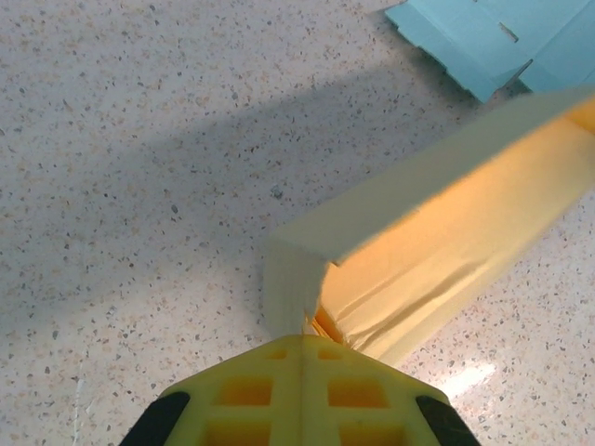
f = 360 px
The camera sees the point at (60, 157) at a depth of 218 mm.
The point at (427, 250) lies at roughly 222 mm from the camera.
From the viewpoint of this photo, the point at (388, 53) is 264 mm away.
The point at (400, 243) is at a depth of 215 mm.
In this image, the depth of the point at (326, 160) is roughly 242 mm.
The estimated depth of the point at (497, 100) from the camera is 271 mm.
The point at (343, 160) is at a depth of 244 mm.
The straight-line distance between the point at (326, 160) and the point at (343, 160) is 12 mm.
